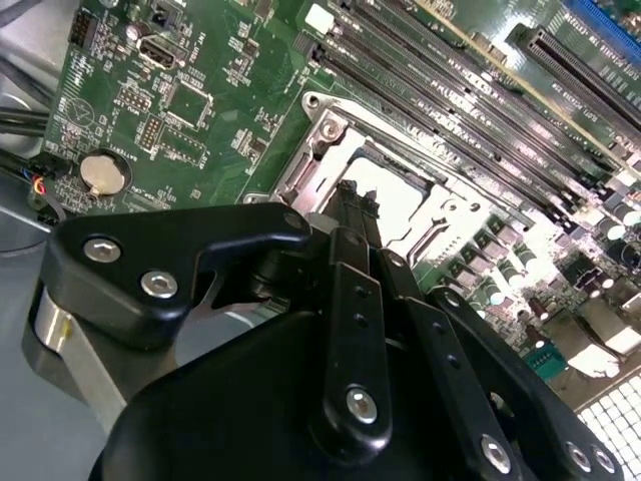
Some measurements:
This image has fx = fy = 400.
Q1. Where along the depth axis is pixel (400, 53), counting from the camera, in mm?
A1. Depth: 158 mm.

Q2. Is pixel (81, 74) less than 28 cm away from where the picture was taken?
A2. Yes.

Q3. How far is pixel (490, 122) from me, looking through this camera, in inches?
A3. Pixel (490, 122) sits about 6.8 in away.

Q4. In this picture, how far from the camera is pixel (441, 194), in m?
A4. Roughly 0.186 m.

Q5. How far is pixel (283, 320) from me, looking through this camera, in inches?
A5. Around 3.3 in.

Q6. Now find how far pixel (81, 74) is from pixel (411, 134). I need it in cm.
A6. About 14.3 cm.

